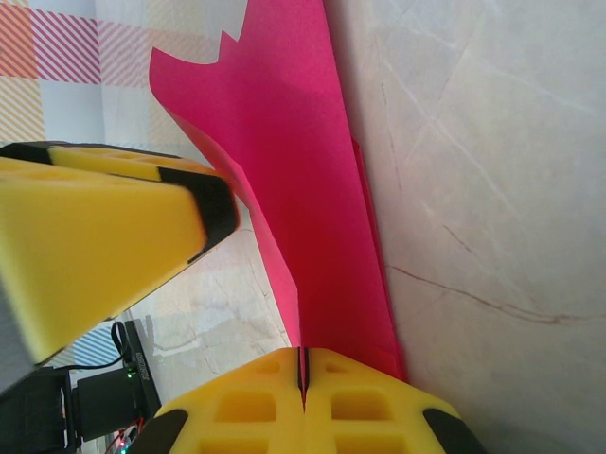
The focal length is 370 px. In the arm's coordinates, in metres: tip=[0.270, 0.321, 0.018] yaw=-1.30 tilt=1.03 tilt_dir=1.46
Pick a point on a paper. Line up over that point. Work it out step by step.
Paper: at (261, 111)
Going straight down, the gripper lands at: (337, 357)
Gap right in the picture ~ -0.027 m
Gap up in the picture ~ 0.067 m
Picture right, in the arm's axes = (cos(yaw), sin(yaw)) = (cos(-1.30), sin(-1.30)) = (0.267, -0.964)
Picture up, in the arm's axes = (-sin(yaw), cos(yaw)) = (0.964, 0.267)
Move = gap right * picture right + gap up * picture up = -0.027 * (0.267, -0.964) + 0.067 * (0.964, 0.267) = (0.057, 0.044) m
New position = tip + move = (0.270, 0.321) + (0.057, 0.044) = (0.327, 0.365) m
Distance to move = sqrt(0.057**2 + 0.044**2) = 0.072 m
Lined up to begin with (within 0.02 m)? 0.072 >= 0.02, so no
